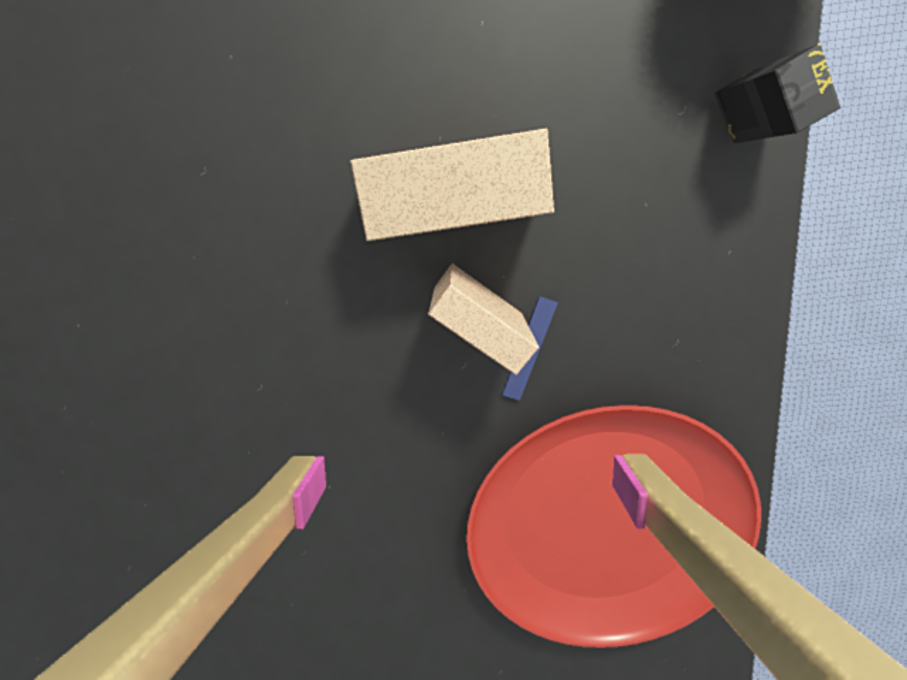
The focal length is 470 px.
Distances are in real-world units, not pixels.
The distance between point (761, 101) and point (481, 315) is 196mm.
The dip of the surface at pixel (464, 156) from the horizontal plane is 0 deg.
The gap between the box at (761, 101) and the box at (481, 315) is 175mm.
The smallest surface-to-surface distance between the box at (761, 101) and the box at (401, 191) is 119mm.
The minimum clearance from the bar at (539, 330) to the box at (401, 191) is 61mm.
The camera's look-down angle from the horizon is 72 deg.
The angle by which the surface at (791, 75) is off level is 0 deg.
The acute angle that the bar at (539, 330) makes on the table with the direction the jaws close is 72 deg.
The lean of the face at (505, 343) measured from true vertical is 90 deg.
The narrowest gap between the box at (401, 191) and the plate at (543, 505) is 145mm.
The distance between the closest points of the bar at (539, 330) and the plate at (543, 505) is 26mm.
